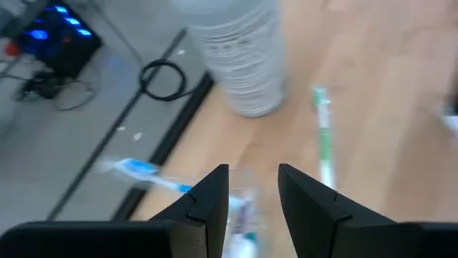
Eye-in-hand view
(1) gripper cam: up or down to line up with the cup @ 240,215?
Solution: down
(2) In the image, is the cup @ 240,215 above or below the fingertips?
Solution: below
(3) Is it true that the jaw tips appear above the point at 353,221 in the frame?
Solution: yes
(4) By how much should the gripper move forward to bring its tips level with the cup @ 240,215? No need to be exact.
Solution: about 157 mm
